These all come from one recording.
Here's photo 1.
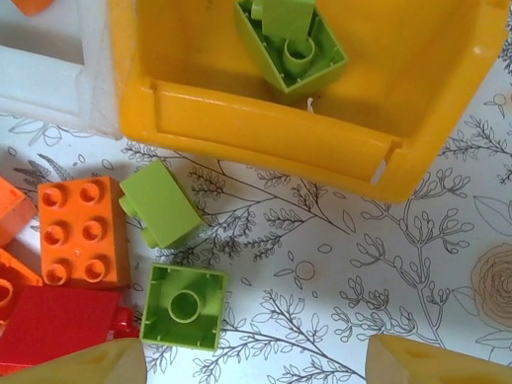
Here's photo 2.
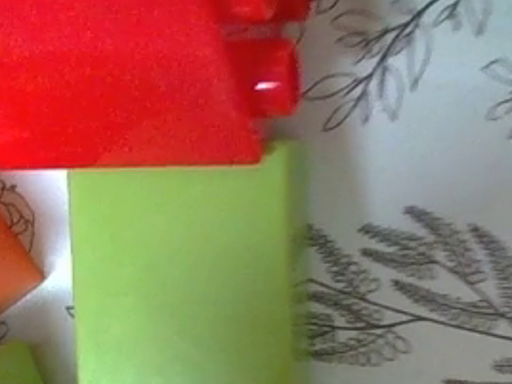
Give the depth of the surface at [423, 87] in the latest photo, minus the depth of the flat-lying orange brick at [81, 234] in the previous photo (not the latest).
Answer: -2.0 inches
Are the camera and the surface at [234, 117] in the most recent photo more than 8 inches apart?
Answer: no
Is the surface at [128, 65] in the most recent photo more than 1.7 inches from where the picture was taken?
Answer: yes
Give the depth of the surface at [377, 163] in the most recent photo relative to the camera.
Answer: 4.3 inches
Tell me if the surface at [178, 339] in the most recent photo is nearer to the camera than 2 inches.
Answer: no
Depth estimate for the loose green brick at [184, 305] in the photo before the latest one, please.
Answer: 6.3 inches
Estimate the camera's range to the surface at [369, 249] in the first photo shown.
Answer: 7.1 inches
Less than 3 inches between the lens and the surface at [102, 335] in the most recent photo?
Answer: no
